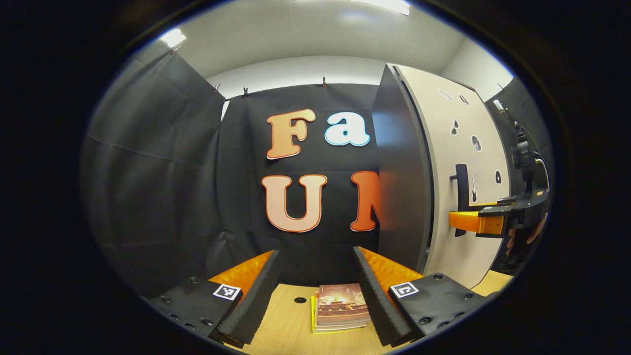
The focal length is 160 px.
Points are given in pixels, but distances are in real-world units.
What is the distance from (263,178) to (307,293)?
0.710m

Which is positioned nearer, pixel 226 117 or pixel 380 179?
pixel 380 179

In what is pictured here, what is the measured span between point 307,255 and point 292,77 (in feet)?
4.677

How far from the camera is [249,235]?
72.8 centimetres

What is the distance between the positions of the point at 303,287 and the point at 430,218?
0.765 m

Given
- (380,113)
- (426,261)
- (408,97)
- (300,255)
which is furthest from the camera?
(300,255)

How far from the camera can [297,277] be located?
66.8 cm

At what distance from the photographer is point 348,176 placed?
0.700 m

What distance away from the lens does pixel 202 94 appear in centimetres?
59.2

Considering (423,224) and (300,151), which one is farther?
(300,151)

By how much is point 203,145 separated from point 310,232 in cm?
73.7

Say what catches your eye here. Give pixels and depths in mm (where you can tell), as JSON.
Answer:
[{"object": "dark cabinet", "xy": [402, 182], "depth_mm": 373}, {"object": "door", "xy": [468, 148]}, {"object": "handle", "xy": [462, 192]}, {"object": "wooden table", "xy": [289, 325]}]

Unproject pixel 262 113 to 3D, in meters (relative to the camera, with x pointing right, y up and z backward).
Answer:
(-0.320, 0.444, -0.837)

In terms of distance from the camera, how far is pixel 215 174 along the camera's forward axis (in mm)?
733

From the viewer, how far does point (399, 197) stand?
15.49 inches

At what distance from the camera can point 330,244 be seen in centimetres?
65.6

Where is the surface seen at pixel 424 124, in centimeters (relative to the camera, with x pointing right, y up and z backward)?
(23.5, 13.1, -26.1)

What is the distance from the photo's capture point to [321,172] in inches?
28.62
